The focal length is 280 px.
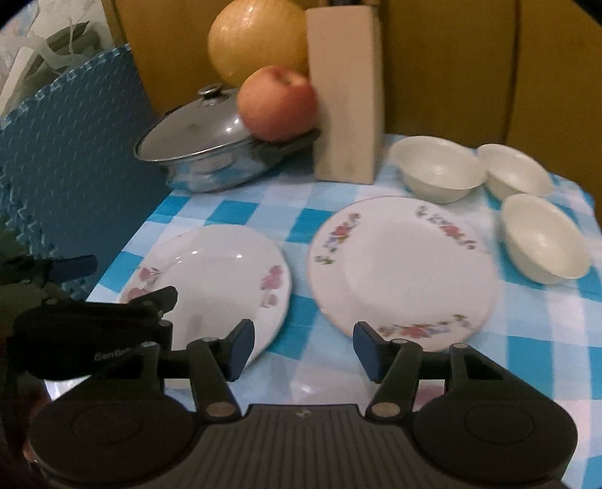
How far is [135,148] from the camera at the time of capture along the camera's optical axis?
0.335m

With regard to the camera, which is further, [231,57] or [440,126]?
[440,126]

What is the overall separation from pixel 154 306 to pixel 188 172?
0.212m

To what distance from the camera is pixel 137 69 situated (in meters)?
0.510

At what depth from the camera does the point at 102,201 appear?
0.564m

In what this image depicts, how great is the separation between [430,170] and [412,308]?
19.9 cm

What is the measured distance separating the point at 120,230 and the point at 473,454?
2.638 feet

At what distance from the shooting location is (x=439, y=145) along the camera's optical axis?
30.8 centimetres

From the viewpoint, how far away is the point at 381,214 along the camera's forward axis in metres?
0.278

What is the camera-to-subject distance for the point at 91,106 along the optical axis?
1.453ft

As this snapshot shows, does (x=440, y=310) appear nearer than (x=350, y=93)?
Yes

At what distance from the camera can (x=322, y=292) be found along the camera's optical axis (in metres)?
0.225

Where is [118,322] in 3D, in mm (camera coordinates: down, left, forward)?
(31, 94, 119)

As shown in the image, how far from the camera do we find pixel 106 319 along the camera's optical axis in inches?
4.61

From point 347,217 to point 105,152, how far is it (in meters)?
0.629

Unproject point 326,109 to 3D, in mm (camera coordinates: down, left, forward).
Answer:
(-171, -27, 282)

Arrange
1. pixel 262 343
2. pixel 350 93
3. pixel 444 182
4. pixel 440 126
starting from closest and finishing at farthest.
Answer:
pixel 262 343, pixel 350 93, pixel 444 182, pixel 440 126

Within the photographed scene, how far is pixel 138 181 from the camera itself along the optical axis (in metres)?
0.653

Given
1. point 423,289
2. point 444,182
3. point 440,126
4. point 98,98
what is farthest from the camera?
point 98,98

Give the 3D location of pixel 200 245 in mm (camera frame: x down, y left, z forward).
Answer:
(-18, 107, 282)

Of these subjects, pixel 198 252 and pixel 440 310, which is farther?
pixel 198 252

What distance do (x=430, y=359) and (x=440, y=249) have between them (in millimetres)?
188

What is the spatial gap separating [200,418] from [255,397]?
0.488 feet
